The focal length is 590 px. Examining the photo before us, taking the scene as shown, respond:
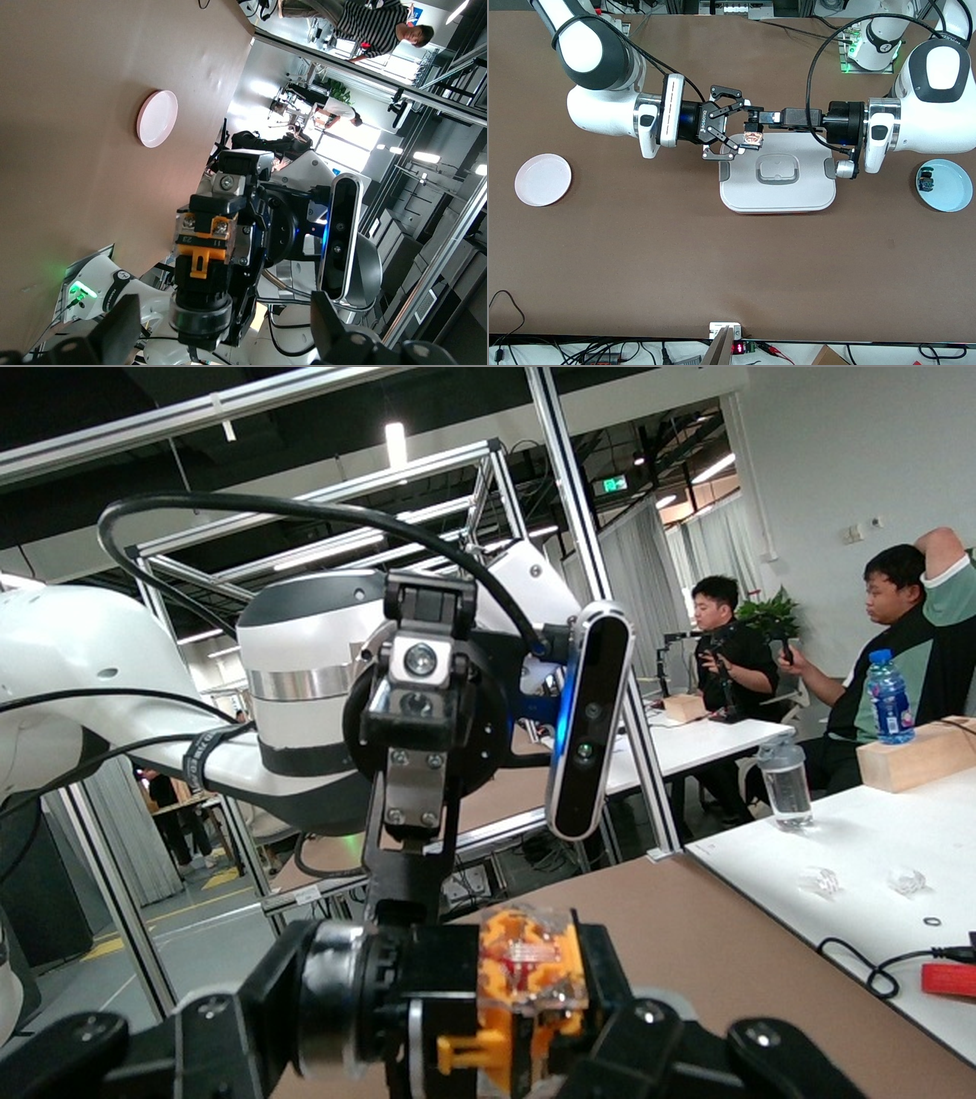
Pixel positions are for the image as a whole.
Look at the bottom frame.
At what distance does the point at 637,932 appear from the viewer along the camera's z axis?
1.065 metres

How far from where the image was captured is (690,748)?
7.321ft

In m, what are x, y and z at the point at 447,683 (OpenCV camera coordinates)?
(-0.015, -0.018, 0.202)

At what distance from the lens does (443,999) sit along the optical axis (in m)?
0.120

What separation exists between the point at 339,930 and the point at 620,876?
4.064 feet

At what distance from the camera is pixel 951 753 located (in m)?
1.302

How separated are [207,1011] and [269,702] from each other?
24.8 centimetres

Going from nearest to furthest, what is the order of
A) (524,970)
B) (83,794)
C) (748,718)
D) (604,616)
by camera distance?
(524,970) < (604,616) < (83,794) < (748,718)

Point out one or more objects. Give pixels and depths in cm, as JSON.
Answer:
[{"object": "switch", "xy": [512, 984], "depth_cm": 12.5}]

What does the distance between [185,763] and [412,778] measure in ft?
0.928

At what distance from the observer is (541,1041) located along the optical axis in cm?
12.3

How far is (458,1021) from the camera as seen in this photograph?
121 millimetres

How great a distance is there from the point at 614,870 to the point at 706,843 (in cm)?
21.3

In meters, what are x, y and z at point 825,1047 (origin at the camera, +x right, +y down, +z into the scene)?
(0.398, 0.371, 0.696)

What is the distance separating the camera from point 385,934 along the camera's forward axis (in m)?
0.138

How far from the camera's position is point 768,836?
1.272 m

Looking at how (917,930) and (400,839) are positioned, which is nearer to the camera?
(400,839)

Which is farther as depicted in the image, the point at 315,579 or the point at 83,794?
the point at 83,794
